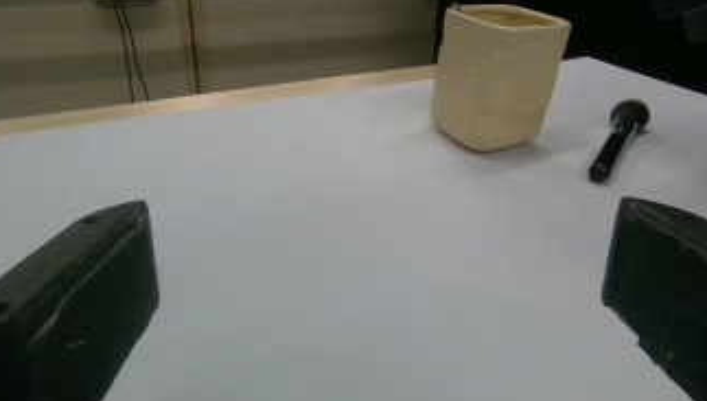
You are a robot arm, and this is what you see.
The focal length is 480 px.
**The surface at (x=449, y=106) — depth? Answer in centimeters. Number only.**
41.7

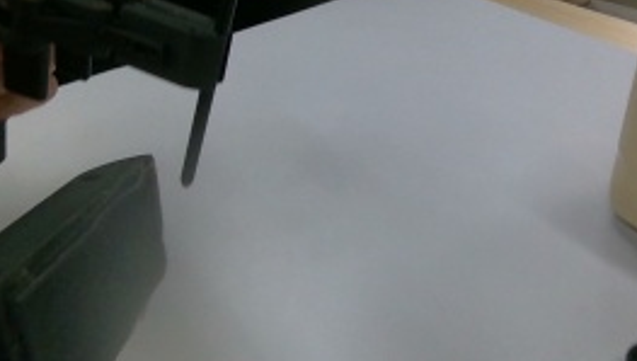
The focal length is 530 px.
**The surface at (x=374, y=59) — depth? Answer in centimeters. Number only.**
46.3

